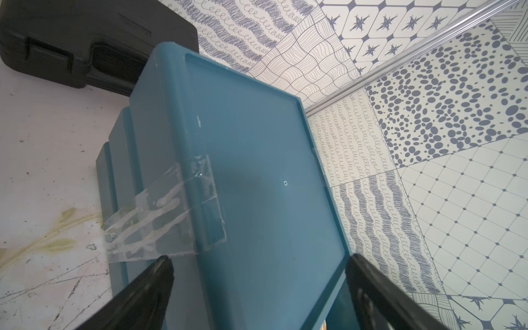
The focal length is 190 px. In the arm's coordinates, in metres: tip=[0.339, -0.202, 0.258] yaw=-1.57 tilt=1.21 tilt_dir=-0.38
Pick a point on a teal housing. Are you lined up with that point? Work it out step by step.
Teal housing: pixel (257, 171)
Going straight down, the gripper lands at: (238, 267)
Gap right in the image: about 0.011 m
Gap up in the image: about 0.063 m
Image right, in the arm's axes = (cos(yaw), sin(yaw)) = (cos(-1.57), sin(-1.57)) = (0.001, -1.000)
Image up, in the arm's axes = (-sin(yaw), cos(yaw)) = (1.000, 0.001)
Move = gap right * image right + gap up * image up = 0.011 * (0.001, -1.000) + 0.063 * (1.000, 0.001) = (0.063, -0.011) m
Target = tip + move = (0.339, -0.202) + (0.063, -0.011) = (0.402, -0.213) m
Distance to move = sqrt(0.063^2 + (-0.011)^2) = 0.064 m
Lined up (within 0.02 m)? 0.064 >= 0.02, so no
